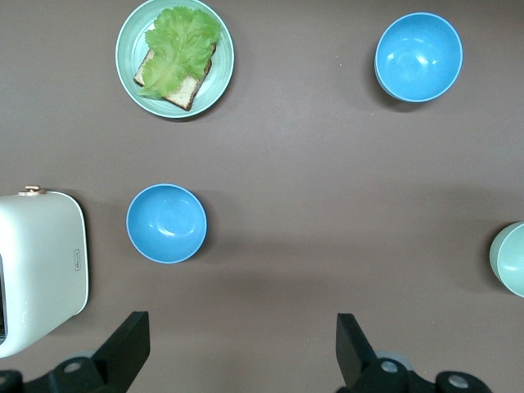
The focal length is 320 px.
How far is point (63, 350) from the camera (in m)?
0.615
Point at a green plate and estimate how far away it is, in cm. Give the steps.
Location: (132, 47)
Edge pixels: (115, 59), (233, 59)
Apparent span = 233 − 115 = 118 px
Real span ≈ 19.9 cm
Distance = focal length × real span / apparent span = 320 × 19.9 / 118 = 54.0 cm
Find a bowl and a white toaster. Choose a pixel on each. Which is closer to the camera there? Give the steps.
Bowl: at (419, 49), depth ≈ 52.8 cm
White toaster: at (44, 284), depth ≈ 47.6 cm
Comparison: 47.6 < 52.8
Answer: white toaster
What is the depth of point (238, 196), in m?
0.573
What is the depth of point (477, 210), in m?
0.563
